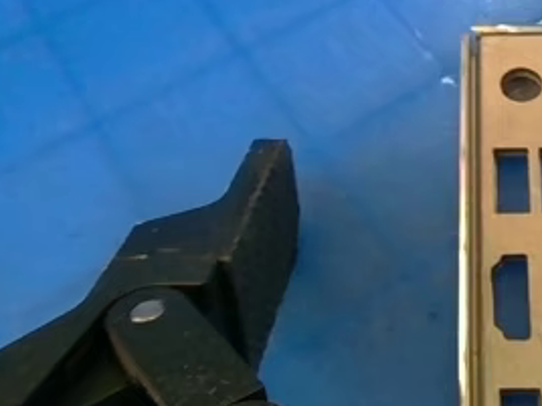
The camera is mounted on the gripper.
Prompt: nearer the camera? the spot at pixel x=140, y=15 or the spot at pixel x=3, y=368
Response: spot at pixel x=3, y=368

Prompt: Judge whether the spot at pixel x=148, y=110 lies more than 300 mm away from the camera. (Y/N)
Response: N

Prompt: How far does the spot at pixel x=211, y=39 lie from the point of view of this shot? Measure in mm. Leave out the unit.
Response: 205

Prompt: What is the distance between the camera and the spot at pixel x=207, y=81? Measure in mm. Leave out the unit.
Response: 199

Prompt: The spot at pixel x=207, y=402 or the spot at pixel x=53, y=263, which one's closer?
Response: spot at pixel x=207, y=402

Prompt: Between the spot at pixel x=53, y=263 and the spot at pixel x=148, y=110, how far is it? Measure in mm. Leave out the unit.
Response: 37

